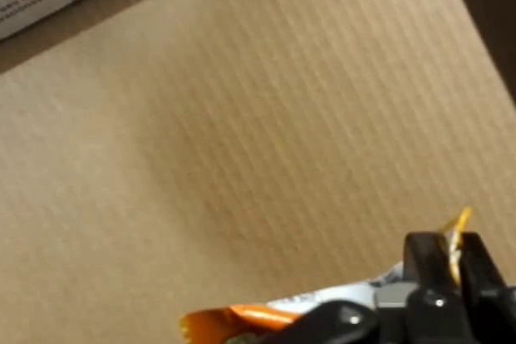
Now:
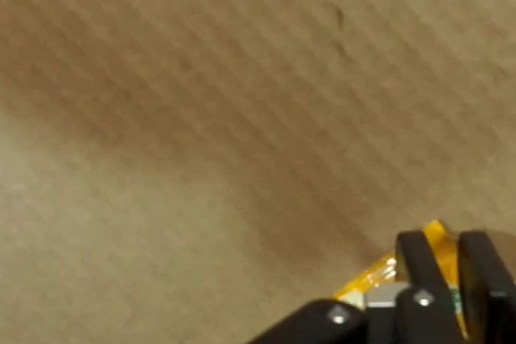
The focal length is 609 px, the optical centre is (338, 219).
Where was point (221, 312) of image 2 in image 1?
out of view
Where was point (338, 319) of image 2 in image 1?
on the gripper
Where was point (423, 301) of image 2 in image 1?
on the gripper
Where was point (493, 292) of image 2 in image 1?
on the gripper
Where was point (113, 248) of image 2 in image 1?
out of view
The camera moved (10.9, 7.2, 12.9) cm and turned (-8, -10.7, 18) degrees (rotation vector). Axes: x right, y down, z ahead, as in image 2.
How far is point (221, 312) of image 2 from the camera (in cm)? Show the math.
Match in image 1: out of view, so can't triangulate
Estimated depth: about 18.6 cm
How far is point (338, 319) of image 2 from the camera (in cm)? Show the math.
Match in image 1: it moves with the camera, so can't triangulate
Estimated depth: about 11.8 cm
